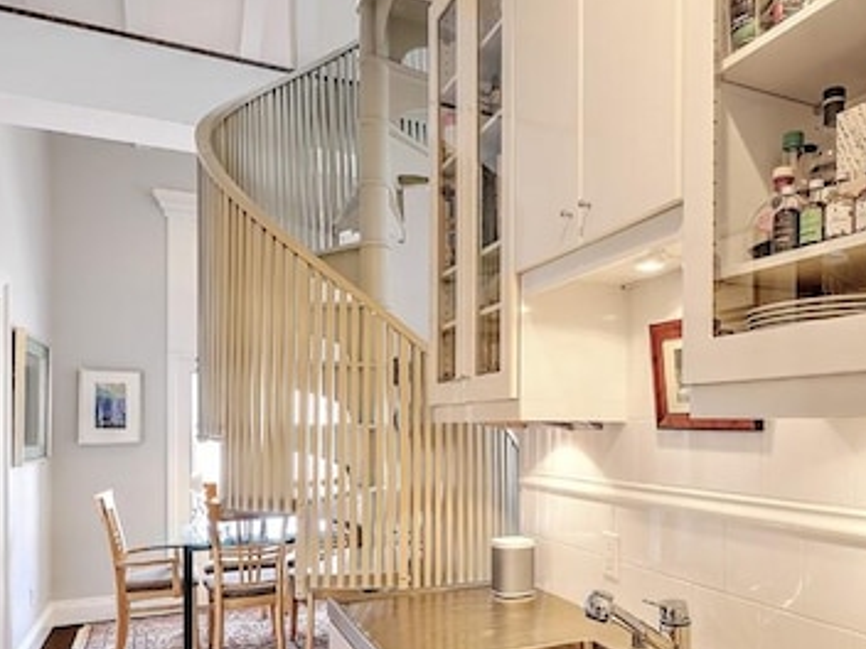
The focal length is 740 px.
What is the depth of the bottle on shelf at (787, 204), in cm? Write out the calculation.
Endpoints: (785, 165), (785, 251)
Actual size ≈ 11.2 cm
Size in the image = 251 − 165 = 86 px
Depth = focal length × actual size / size in the image = 740 × 11.2 / 86 = 96.4 cm
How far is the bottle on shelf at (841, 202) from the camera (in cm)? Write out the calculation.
Endpoints: (839, 173), (839, 237)
Actual size ≈ 7.6 cm
Size in the image = 237 − 173 = 64 px
Depth = focal length × actual size / size in the image = 740 × 7.6 / 64 = 87.9 cm
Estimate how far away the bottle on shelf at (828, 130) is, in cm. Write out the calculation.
Endpoints: (837, 84), (822, 184)
Actual size ≈ 13.0 cm
Size in the image = √((837 − 822)² + (184 − 84)²) = 101 px
Depth = focal length × actual size / size in the image = 740 × 13.0 / 101 = 95.2 cm
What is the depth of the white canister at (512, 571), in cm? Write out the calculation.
Endpoints: (511, 535), (511, 600)
Actual size ≈ 17.3 cm
Size in the image = 600 − 535 = 65 px
Depth = focal length × actual size / size in the image = 740 × 17.3 / 65 = 197.0 cm
